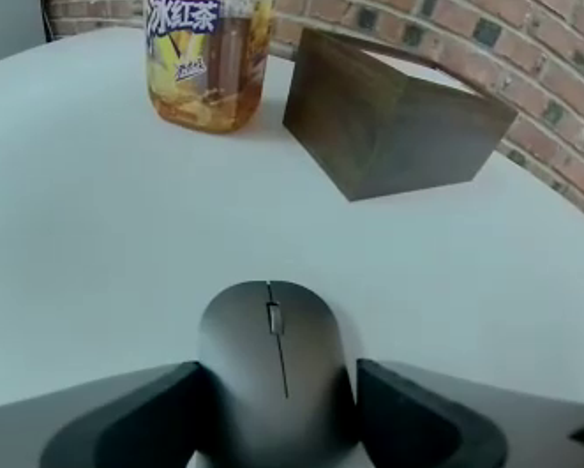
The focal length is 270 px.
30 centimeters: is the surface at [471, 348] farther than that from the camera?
no

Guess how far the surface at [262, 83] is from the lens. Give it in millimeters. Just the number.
226

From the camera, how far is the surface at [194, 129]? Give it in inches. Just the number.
8.7

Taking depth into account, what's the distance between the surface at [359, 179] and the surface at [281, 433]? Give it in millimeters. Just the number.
161

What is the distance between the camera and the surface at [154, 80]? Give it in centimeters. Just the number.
18.8

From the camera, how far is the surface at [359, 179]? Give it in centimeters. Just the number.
18.7

